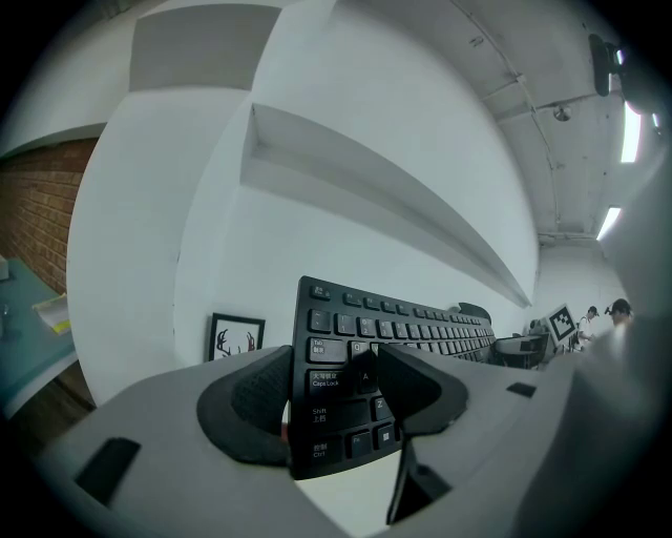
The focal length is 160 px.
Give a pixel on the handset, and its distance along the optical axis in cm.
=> I'd need a view that shows the handset, and this one doesn't.
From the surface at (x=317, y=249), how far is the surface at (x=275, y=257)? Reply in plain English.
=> The estimated distance from the surface at (x=275, y=257) to the surface at (x=317, y=249) is 15cm.
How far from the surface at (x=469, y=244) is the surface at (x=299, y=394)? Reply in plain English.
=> Straight-line distance, the surface at (x=299, y=394) to the surface at (x=469, y=244): 135cm.
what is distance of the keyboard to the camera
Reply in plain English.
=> From where the picture was taken, the keyboard is about 11cm away.
